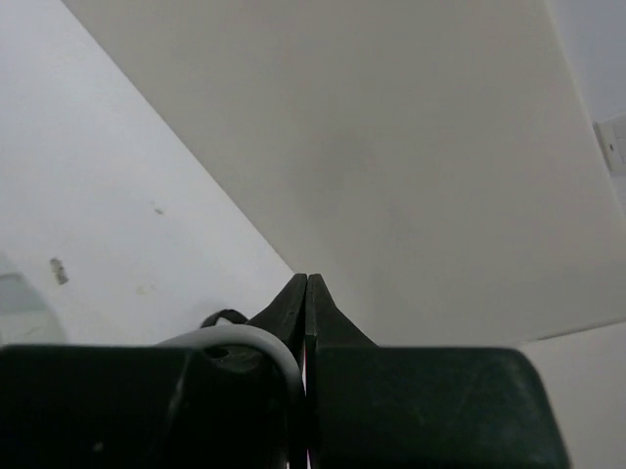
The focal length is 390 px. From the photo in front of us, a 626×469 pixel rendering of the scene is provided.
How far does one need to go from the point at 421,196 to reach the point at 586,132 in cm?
23.1

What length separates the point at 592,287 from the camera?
2.073 feet

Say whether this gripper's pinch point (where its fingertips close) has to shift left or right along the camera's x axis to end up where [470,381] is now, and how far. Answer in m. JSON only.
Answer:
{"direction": "right", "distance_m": 0.018}

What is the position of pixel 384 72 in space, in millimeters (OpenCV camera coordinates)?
(84, -212, 510)

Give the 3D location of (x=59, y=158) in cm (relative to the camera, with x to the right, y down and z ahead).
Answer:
(-32.7, -9.1, 47.3)

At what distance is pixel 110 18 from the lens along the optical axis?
557mm

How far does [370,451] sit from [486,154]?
577 millimetres

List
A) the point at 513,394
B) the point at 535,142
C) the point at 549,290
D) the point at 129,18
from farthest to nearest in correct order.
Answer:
the point at 549,290 > the point at 129,18 > the point at 535,142 > the point at 513,394

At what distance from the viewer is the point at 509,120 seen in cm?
50.6

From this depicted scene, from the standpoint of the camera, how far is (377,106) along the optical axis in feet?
1.771

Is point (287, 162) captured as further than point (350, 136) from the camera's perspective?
Yes

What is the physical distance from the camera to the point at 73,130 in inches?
19.78

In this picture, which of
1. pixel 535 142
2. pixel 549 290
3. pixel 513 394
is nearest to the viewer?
pixel 513 394

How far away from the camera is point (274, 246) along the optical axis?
0.753m

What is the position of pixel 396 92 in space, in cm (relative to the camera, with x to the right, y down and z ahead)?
(10.2, -19.0, 52.1)

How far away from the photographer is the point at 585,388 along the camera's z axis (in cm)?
62.0

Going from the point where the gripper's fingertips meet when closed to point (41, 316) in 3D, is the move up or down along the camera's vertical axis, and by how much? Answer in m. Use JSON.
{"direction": "down", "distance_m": 0.069}

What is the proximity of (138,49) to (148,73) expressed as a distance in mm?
36

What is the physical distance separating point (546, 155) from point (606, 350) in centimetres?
37.3

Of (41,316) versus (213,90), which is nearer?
(41,316)

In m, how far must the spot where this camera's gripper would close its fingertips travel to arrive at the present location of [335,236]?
0.553

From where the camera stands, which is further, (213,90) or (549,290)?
(549,290)

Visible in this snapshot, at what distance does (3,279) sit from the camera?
0.382 meters

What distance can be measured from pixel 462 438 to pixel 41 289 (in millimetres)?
490

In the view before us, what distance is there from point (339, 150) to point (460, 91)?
0.190 m

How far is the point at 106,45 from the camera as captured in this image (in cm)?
58.4

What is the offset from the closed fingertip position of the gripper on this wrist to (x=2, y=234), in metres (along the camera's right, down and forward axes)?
(-0.327, -0.016, 0.246)
